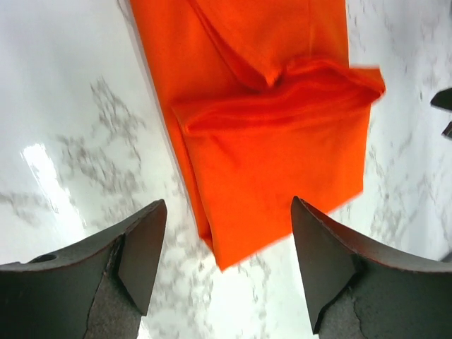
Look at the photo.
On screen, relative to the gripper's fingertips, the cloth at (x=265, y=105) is higher.
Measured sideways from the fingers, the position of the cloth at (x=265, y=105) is 1.2 inches to the right.
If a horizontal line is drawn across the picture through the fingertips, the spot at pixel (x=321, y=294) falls below it.
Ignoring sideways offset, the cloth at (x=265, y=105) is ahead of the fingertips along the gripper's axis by 4.0 inches.
